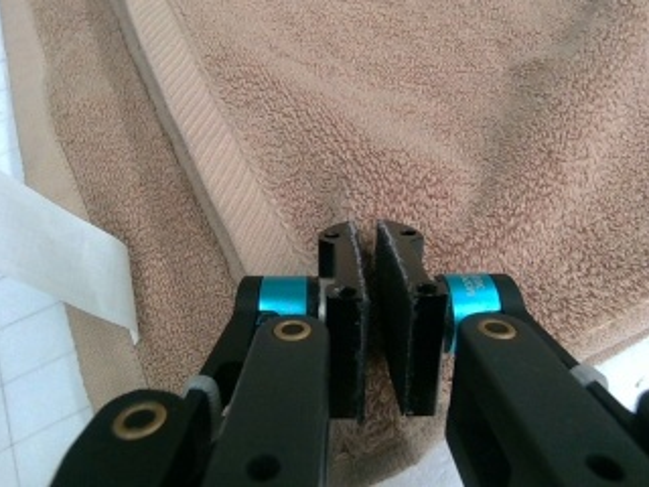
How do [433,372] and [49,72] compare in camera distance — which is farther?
[49,72]

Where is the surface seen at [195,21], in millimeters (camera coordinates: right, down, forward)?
(-60, -103, 202)

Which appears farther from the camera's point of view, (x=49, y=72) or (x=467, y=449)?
(x=49, y=72)

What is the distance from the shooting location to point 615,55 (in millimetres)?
182

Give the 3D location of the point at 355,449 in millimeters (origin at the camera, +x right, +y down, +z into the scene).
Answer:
(7, 47, 100)

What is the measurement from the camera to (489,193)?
15.8 cm

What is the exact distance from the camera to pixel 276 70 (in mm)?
186

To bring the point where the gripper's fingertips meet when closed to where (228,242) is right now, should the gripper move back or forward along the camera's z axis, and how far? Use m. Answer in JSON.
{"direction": "forward", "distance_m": 0.037}

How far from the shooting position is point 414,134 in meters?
0.172

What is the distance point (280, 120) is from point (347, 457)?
123 mm

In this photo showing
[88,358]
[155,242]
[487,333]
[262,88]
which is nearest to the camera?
[487,333]

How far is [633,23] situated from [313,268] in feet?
0.583

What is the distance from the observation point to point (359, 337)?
8.2 centimetres

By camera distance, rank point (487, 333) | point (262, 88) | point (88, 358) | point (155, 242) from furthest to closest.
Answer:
point (262, 88), point (155, 242), point (88, 358), point (487, 333)

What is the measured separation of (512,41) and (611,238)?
103mm

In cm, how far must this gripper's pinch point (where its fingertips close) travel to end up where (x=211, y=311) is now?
5.0

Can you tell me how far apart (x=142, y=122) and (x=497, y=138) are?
0.145 m

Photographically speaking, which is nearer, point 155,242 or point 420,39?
point 155,242

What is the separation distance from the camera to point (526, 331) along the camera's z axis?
71 millimetres

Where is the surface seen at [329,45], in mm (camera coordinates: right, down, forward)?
(2, -89, 199)

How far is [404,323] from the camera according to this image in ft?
0.283

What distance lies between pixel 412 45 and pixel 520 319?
158 mm

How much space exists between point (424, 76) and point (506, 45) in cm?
4.2

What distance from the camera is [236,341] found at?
77 mm

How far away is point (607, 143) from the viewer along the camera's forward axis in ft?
0.555

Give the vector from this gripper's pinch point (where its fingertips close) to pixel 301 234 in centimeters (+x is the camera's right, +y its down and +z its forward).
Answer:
(-1.6, -0.9, 3.7)

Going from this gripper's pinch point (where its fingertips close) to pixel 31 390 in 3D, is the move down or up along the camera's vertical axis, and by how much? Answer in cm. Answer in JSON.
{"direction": "down", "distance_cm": 4.0}
